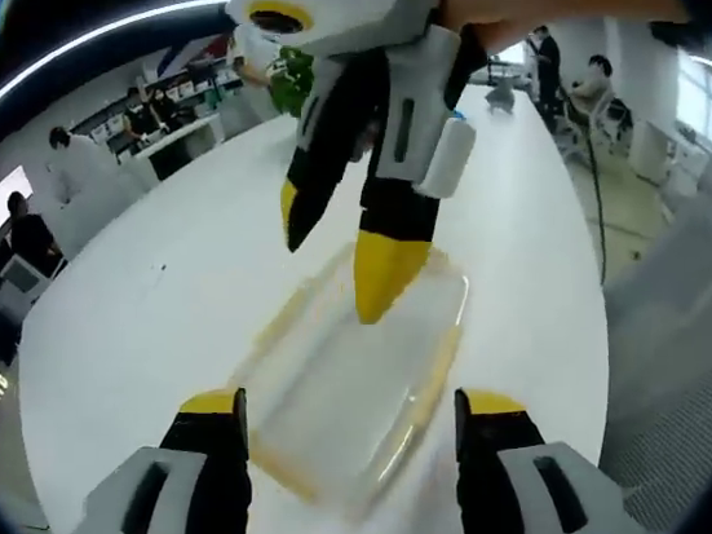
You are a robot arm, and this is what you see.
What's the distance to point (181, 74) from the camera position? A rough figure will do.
3010 mm

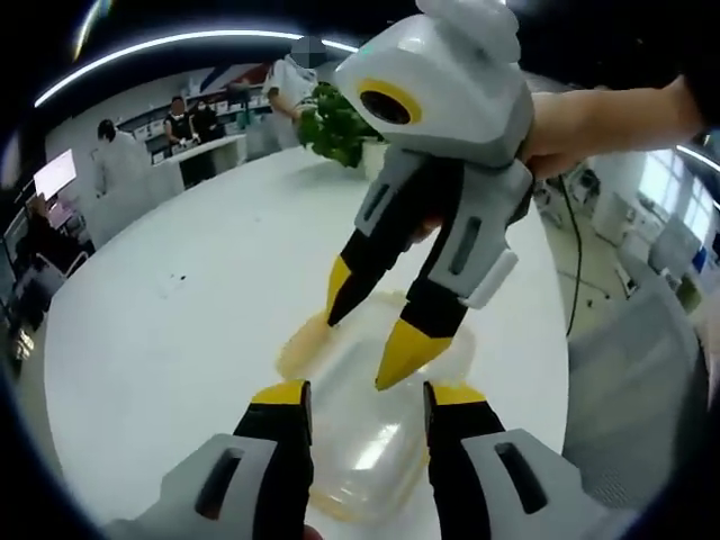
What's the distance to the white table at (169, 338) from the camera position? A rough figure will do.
230 mm

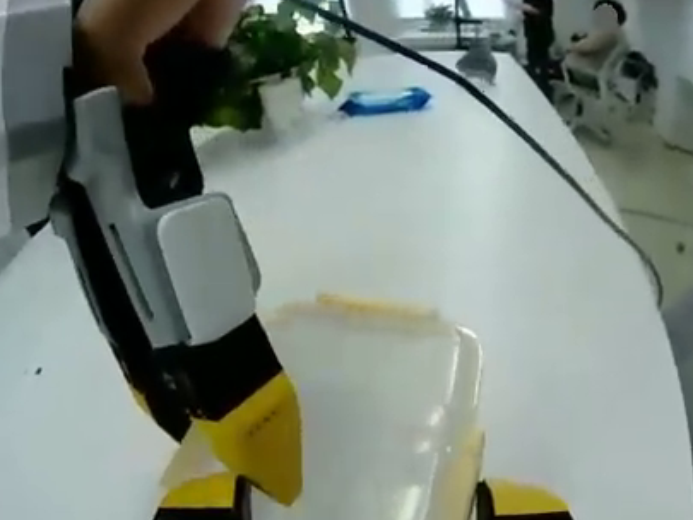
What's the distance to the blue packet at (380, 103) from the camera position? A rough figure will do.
675 mm

